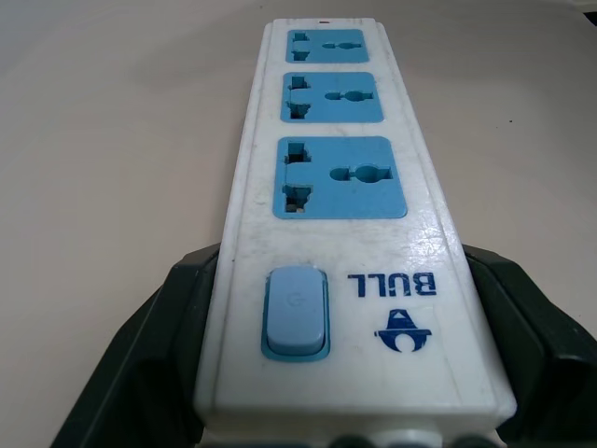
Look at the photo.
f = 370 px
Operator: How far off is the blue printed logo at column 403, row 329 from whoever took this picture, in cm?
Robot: Depth: 7.0 cm.
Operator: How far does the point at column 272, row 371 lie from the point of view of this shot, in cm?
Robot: That's 6.5 cm.
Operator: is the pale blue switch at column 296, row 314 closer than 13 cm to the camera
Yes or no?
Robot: Yes
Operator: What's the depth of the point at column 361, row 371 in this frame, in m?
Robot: Close to 0.065 m.
